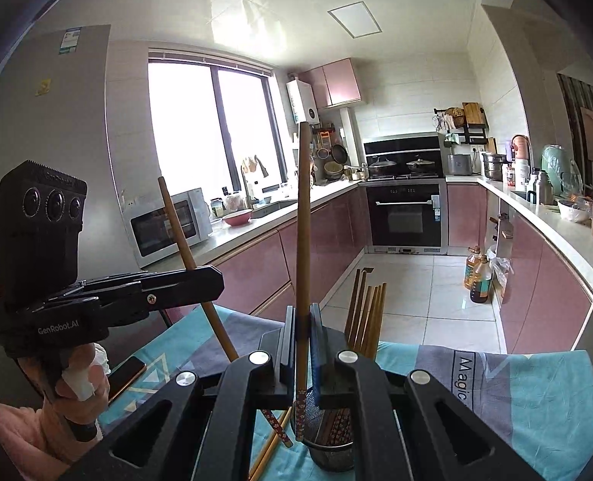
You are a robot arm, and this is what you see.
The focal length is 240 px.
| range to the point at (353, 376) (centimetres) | 7 |
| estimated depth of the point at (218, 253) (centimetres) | 91 |
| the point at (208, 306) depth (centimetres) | 12 |
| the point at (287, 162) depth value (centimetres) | 238 |
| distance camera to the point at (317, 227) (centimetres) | 162 |
